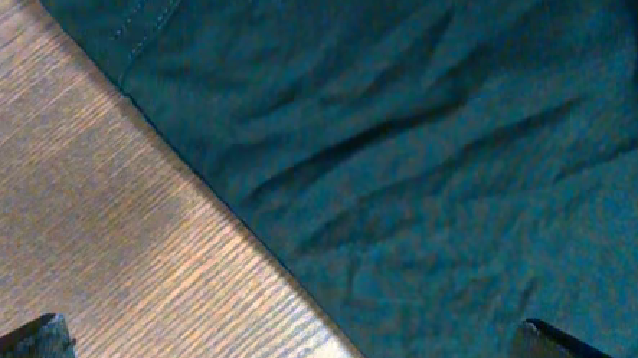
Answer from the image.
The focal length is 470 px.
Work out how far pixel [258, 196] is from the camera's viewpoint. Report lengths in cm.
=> About 18.6 cm
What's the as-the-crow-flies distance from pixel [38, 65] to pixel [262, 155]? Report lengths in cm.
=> About 9.3 cm
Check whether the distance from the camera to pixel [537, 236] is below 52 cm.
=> Yes
